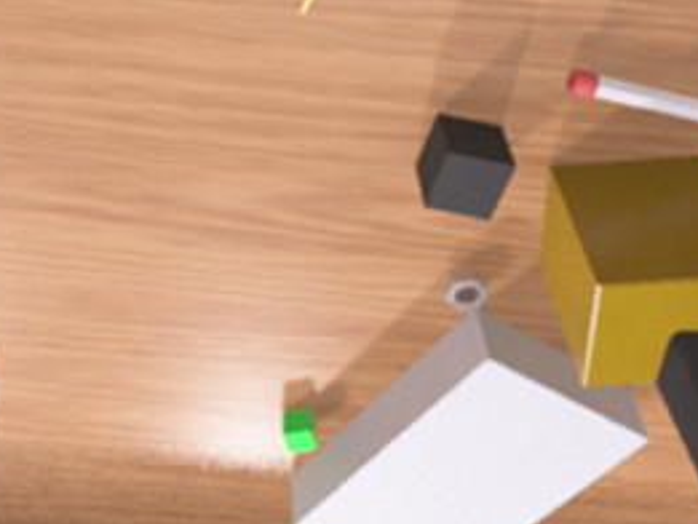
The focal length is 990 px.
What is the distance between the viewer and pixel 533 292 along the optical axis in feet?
1.759

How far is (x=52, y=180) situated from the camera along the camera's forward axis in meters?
0.464

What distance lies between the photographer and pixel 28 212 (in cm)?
47.6

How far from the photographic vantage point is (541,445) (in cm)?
56.2

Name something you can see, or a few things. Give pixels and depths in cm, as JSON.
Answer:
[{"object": "pencil", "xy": [669, 102], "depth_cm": 44.9}, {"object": "nut", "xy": [463, 295], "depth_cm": 52.8}, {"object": "block", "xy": [648, 263], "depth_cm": 42.8}, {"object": "box", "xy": [463, 453], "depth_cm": 56.2}, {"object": "cube", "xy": [463, 167], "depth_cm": 43.7}]

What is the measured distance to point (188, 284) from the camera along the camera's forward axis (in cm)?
51.5
